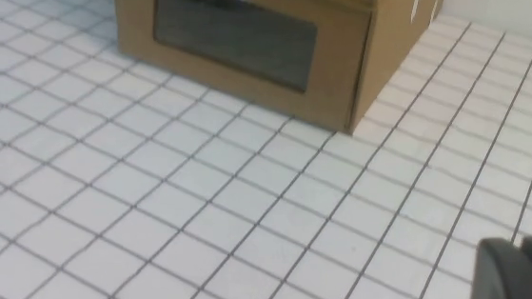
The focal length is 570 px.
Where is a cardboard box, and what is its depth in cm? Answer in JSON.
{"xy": [316, 44], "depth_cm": 53.5}
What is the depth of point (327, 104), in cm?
56.4
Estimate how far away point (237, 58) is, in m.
0.586
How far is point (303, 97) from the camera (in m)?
0.573
